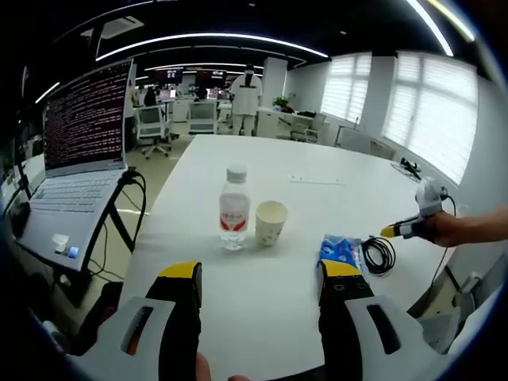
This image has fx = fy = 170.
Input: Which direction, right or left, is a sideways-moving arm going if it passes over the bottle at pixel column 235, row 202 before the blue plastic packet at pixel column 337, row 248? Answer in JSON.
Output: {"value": "right"}
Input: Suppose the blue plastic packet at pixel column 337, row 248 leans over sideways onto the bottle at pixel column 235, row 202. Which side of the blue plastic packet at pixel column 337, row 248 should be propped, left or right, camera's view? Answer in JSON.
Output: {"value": "left"}
